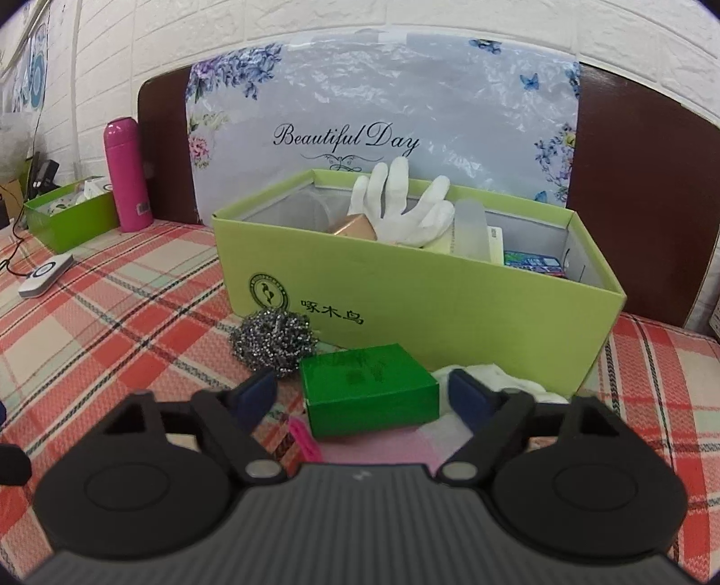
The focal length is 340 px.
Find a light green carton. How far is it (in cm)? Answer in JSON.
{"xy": [450, 306], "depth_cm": 18.6}
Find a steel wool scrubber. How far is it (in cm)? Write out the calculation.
Position in the image: (272, 340)
Opposite edges: (258, 310), (288, 375)
Apparent span = √((288 - 258)² + (375 - 310)²) = 72 px
Actual span ≈ 4.4 cm
Distance from the camera = focal length · actual span / apparent span = 340 · 4.4 / 72 = 20.8 cm
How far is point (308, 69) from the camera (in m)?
0.306
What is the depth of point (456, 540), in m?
0.038
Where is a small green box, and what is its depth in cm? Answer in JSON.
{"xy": [369, 387], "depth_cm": 13.7}
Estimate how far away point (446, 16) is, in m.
0.249
